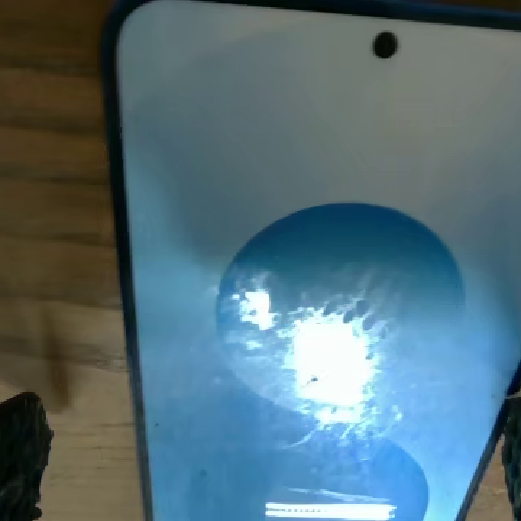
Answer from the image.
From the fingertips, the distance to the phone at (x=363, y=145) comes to 6 cm.
